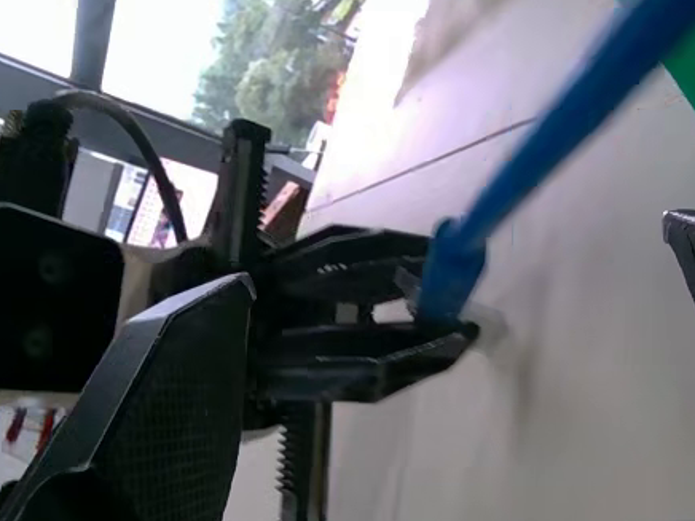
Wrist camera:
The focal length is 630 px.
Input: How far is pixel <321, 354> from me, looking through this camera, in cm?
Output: 17.0 cm.
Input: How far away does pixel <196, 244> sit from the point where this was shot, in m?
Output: 0.189 m.
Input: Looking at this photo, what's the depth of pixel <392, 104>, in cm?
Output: 48.8 cm.
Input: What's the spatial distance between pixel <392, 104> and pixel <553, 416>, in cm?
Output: 33.2 cm.
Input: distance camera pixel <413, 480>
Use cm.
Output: 26.2 cm.
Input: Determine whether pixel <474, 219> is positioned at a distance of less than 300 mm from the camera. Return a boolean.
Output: True
